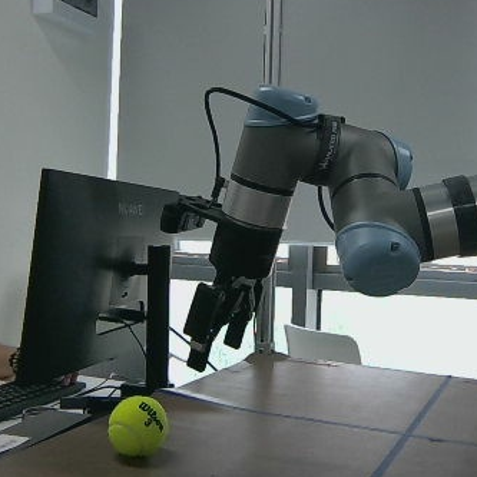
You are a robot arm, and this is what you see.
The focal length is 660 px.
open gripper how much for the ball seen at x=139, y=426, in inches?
2.7 inches
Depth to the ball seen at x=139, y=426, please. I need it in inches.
30.0 inches
